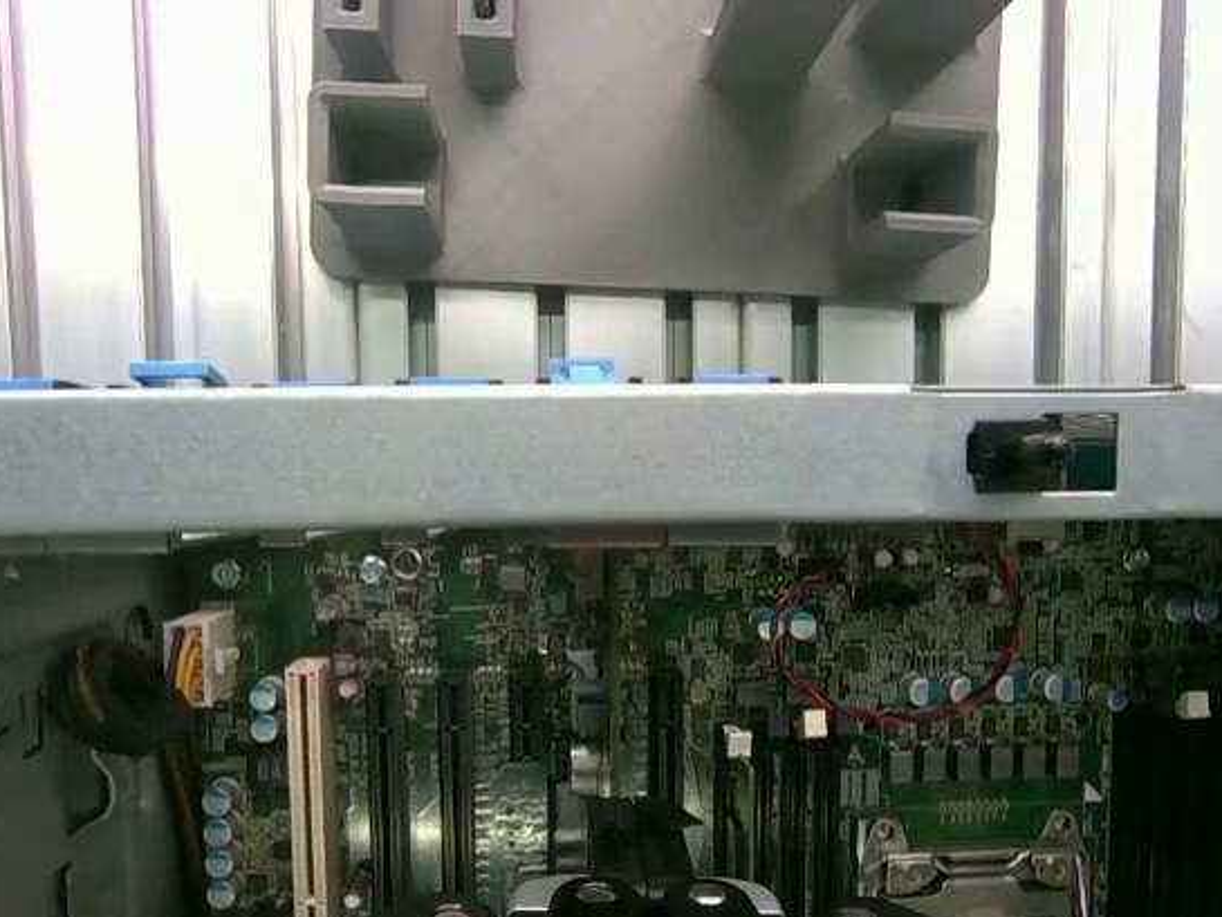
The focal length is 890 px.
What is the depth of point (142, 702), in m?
0.21
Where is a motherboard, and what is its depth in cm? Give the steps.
Position in the image: (882, 711)
Opposite edges: (202, 749), (1111, 749)
Size in pixels = 1111 − 202 = 909 px
Physical size ≈ 27.3 cm
Depth = focal length × physical size ÷ size in pixels = 890 × 27.3 ÷ 909 = 26.7 cm
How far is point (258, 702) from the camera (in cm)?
24.9
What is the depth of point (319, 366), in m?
0.27
